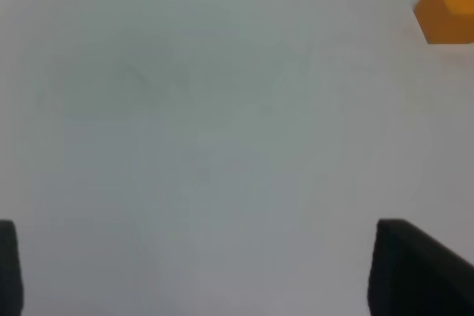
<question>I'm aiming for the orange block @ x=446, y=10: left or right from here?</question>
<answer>Right.</answer>
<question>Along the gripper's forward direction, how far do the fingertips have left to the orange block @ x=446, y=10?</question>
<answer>32.4 centimetres.</answer>
